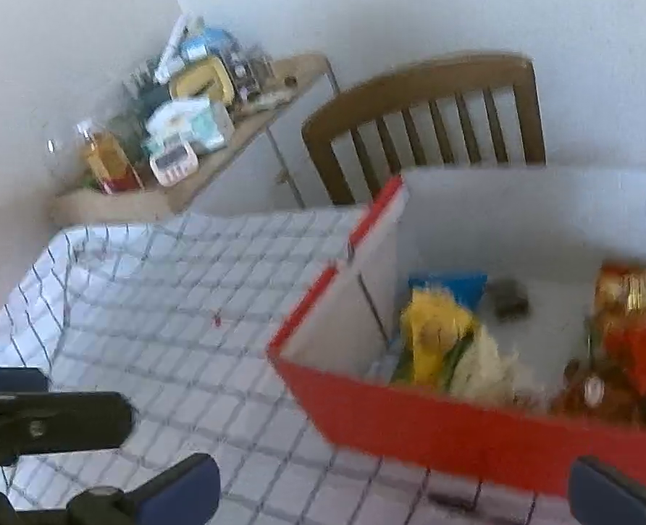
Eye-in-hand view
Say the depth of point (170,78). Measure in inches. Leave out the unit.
42.7
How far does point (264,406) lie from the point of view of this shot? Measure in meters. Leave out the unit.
0.457
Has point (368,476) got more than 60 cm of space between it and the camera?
No
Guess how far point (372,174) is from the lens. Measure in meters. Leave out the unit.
1.078
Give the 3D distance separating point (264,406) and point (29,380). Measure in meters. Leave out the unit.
0.273
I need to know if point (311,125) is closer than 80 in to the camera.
Yes
